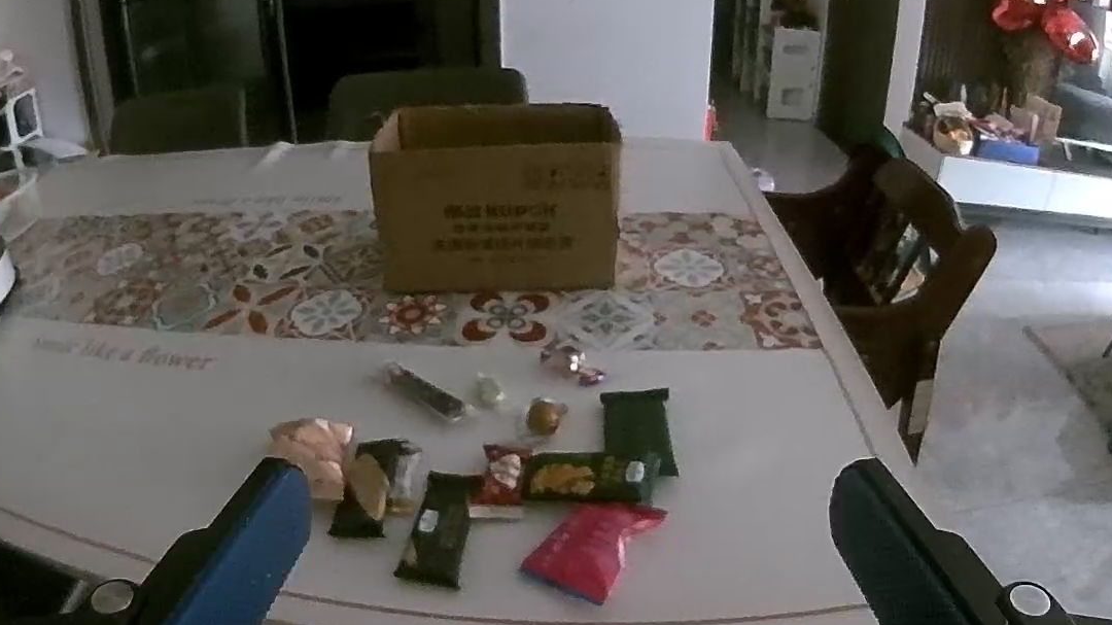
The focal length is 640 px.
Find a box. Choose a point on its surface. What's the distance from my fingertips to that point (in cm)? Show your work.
Where the fingertips would meet: at (577, 448), depth ~ 12.9 cm
Box: at (485, 194), depth ~ 56.1 cm
Forward = object depth - fingertip depth = 56.1 - 12.9 = 43.2 cm
Right of the fingertips ~ -7.8 cm
Down from the fingertips ~ -10.8 cm
Straight-line distance = sqrt(forward**2 + right**2 + down**2) = sqrt(43.2**2 + (-7.8)**2 + (-10.8)**2) = 45.2 cm
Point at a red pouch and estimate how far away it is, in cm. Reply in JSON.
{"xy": [582, 556], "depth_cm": 33.5}
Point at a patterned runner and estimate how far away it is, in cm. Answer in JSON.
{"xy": [702, 282], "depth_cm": 63.5}
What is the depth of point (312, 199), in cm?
83.1
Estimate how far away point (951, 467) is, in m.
1.28
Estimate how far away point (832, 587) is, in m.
0.33
